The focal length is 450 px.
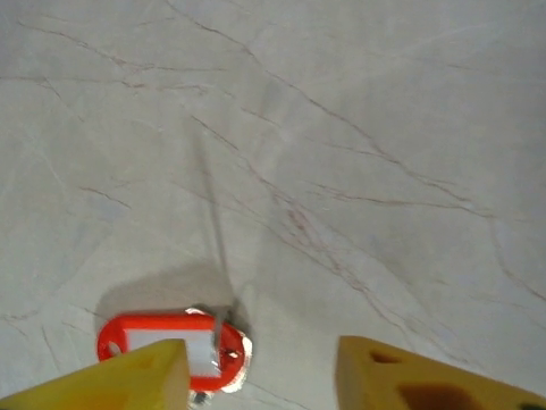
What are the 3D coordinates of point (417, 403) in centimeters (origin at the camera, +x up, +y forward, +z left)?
(-3.2, 7.4, -2.4)

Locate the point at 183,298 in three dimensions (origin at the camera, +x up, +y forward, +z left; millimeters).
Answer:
(-28, 134, 27)

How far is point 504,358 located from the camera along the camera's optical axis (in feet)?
0.388

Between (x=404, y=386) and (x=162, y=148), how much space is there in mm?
91

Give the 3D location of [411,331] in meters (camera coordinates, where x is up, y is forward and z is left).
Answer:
(-0.034, 0.122, -0.037)

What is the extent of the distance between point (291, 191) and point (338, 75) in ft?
0.110

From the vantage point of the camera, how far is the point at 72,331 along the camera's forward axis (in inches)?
5.63

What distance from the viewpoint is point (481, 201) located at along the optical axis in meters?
0.115

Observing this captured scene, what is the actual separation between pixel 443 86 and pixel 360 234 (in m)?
0.043

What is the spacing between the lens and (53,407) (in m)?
0.066

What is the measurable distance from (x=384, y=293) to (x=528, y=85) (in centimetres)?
6.3

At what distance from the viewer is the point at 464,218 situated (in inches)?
4.58

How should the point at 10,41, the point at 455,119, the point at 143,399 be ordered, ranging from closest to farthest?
the point at 143,399, the point at 455,119, the point at 10,41

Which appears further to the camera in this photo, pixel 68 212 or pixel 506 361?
pixel 68 212

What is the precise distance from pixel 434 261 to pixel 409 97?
0.043m

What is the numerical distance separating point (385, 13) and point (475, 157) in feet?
0.142

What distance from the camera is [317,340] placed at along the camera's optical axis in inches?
5.01

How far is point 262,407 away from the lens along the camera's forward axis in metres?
0.133

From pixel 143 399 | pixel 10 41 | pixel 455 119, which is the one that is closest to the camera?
pixel 143 399

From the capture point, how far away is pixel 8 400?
0.067 m

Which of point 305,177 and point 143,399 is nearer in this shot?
point 143,399

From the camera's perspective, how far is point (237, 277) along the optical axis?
13.0 centimetres

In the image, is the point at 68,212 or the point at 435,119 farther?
the point at 68,212
